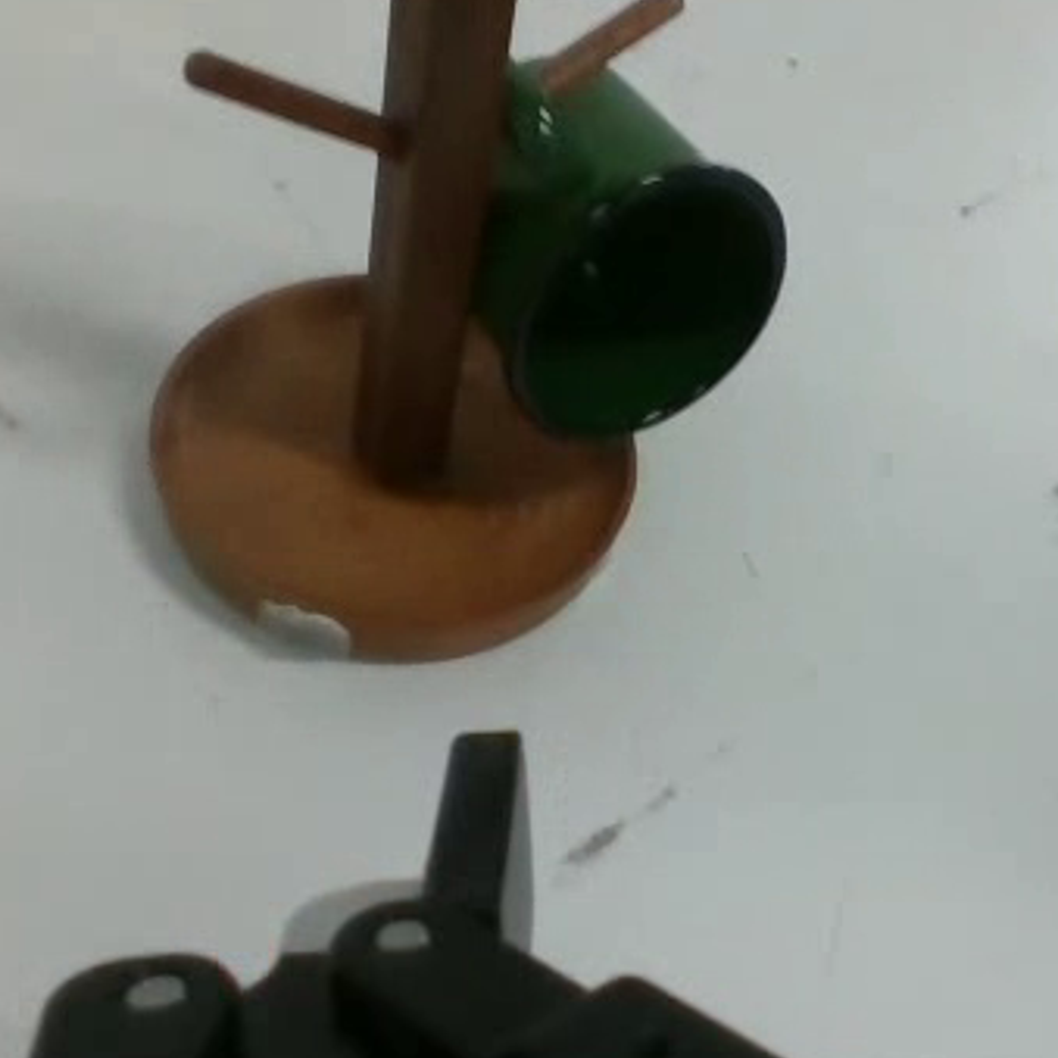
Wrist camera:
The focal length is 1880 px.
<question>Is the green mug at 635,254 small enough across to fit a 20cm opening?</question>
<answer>yep</answer>
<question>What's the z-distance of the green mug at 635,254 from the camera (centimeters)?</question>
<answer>51.2</answer>
